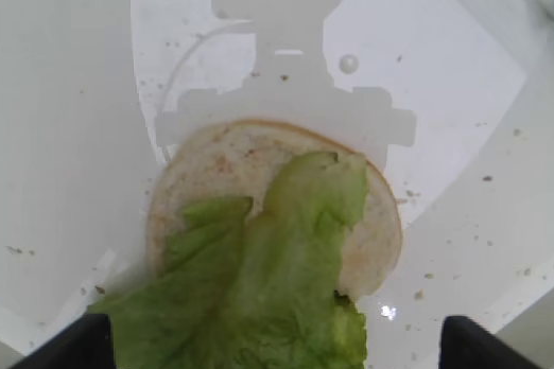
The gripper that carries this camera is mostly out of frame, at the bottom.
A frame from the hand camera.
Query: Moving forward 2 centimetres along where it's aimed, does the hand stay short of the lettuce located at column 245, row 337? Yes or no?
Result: yes
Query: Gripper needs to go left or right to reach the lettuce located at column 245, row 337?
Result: left
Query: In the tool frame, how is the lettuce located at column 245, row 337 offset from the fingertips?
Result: left 1.1 centimetres; down 3.3 centimetres; forward 5.4 centimetres
